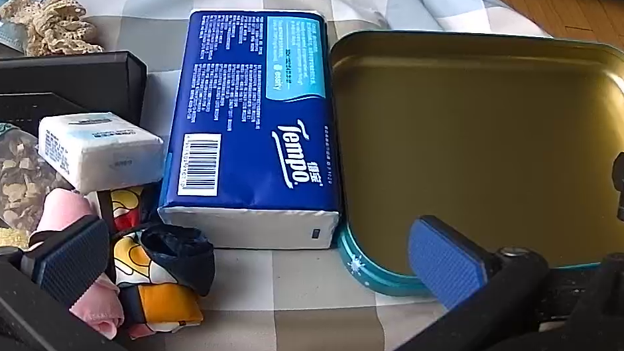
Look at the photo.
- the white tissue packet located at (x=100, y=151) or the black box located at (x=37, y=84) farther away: black box
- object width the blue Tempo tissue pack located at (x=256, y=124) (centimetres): 9.1
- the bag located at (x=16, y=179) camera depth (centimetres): 28.0
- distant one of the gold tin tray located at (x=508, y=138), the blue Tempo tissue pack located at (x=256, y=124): gold tin tray
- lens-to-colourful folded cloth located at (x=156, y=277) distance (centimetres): 24.0
